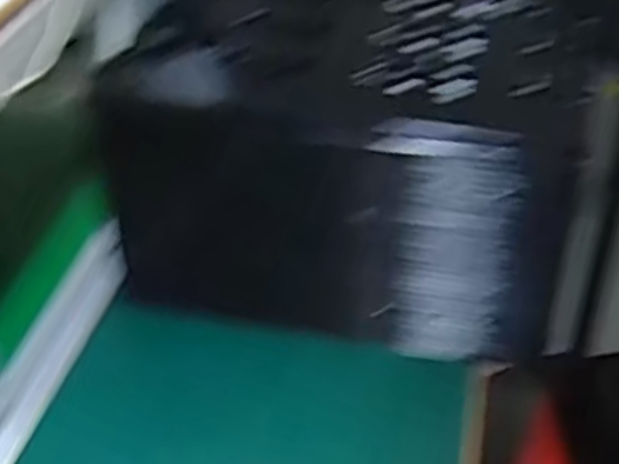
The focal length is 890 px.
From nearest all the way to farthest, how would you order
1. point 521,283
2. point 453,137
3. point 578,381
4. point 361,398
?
1. point 453,137
2. point 521,283
3. point 361,398
4. point 578,381

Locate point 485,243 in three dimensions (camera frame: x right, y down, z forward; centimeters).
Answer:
(11.8, 0.8, 58.9)

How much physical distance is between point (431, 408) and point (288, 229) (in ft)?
0.581

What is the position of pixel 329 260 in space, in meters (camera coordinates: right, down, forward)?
(0.016, 0.023, 0.705)

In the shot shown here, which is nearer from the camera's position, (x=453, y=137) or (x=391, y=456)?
(x=453, y=137)

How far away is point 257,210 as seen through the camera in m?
0.688

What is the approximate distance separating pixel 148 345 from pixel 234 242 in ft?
0.363

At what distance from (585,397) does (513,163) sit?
50.9cm

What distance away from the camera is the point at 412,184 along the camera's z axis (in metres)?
0.568

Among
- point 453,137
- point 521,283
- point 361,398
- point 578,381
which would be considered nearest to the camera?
point 453,137

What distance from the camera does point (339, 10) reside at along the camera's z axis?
0.755 metres

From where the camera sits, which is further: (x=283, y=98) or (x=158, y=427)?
(x=158, y=427)

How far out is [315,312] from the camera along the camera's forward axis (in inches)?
29.48

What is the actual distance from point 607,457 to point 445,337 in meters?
0.429

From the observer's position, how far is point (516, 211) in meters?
0.570

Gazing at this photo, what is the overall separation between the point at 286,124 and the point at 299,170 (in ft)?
0.188

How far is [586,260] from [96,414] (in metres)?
0.698

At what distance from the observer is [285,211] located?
0.682 metres

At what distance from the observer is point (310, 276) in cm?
72.5

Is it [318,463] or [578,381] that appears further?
[578,381]

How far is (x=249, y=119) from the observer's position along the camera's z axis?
1.996ft

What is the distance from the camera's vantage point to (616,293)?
113.9 centimetres

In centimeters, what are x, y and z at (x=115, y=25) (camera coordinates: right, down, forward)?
(-16.9, -18.0, 78.3)
